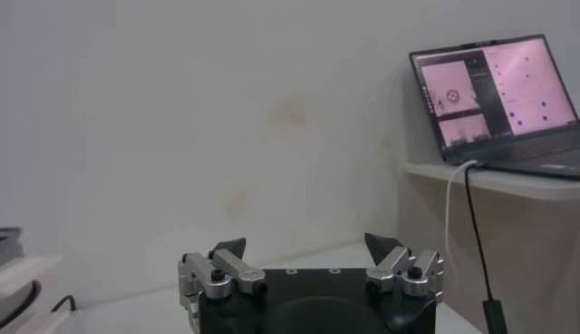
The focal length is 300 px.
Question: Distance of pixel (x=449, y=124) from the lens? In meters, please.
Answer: approx. 0.66 meters

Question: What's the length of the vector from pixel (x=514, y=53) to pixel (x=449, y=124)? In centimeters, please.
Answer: approx. 28 centimeters

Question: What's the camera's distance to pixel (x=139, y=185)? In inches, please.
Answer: approx. 23 inches

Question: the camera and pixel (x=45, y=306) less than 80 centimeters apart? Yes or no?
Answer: yes

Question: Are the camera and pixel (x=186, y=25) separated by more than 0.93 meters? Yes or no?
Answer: no

